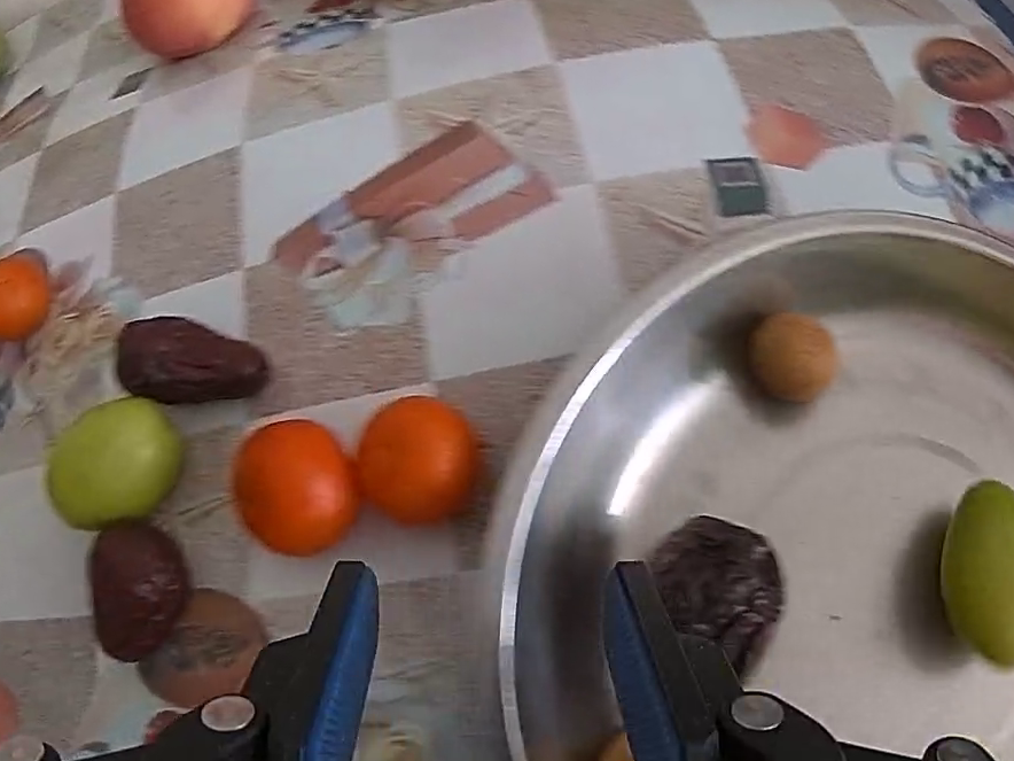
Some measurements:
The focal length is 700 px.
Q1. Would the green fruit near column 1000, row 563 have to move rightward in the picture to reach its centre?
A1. no

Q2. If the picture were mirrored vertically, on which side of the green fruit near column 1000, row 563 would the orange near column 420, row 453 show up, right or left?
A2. left

